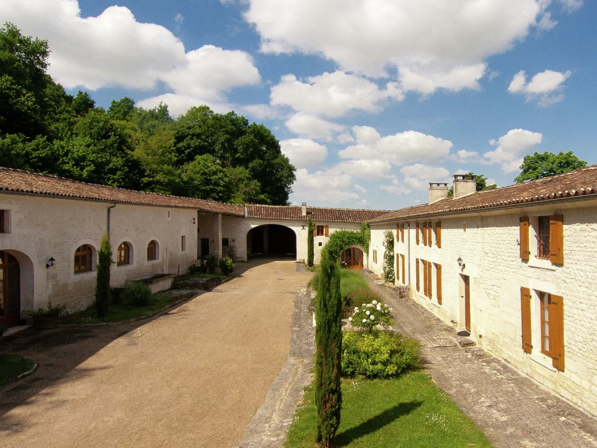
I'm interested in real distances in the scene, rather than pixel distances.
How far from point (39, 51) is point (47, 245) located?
26174 mm

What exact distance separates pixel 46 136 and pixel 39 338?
22481 millimetres

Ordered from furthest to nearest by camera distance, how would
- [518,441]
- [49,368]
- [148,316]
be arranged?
[148,316]
[49,368]
[518,441]

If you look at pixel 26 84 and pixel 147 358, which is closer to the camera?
pixel 147 358

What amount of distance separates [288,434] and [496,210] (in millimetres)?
7052

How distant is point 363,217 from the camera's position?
110ft

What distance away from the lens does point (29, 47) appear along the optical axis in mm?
29312

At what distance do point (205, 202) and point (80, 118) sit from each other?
45.2 feet

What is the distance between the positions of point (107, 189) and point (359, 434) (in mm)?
15832

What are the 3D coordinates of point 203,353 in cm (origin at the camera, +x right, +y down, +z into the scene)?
(-260, 353, 1018)

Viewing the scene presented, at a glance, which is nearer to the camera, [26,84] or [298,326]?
[298,326]

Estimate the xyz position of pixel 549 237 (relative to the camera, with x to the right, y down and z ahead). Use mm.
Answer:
(5004, 272, 7319)

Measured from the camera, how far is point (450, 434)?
5.80 m

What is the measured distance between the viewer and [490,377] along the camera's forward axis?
8.19 meters

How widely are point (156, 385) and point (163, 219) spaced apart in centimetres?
1331

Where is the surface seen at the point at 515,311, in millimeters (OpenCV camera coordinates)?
(5008, 2023, 8494)

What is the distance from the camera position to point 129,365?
359 inches

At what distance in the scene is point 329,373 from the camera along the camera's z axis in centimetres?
545

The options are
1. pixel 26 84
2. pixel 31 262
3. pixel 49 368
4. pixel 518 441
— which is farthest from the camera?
pixel 26 84

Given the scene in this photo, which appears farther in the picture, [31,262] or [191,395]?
[31,262]

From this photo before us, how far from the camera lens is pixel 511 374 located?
27.0 feet

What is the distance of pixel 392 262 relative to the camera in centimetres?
2266

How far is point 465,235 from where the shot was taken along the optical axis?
38.2ft
